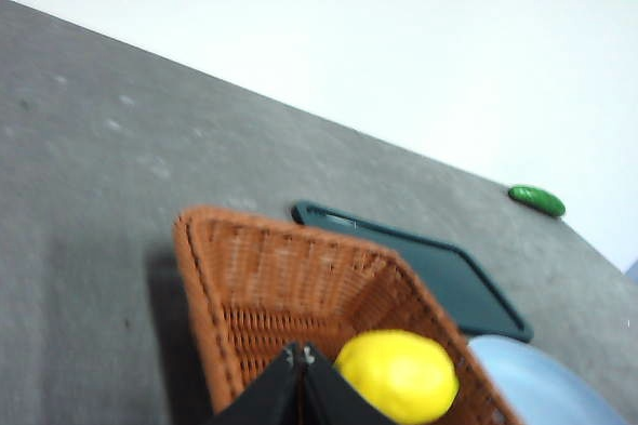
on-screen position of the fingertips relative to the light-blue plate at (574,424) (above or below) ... Above
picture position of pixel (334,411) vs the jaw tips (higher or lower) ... Lower
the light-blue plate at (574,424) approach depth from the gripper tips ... 254 millimeters
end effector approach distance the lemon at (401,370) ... 124 millimeters
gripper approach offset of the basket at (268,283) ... 206 millimeters
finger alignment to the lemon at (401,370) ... Right 57 millimeters, then down 84 millimeters
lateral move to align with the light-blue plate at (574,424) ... Right 250 millimeters
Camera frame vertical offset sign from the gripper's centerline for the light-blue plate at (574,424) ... Down
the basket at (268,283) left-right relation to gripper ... Left
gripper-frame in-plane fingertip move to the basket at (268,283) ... Left 22 millimeters, then down 66 millimeters
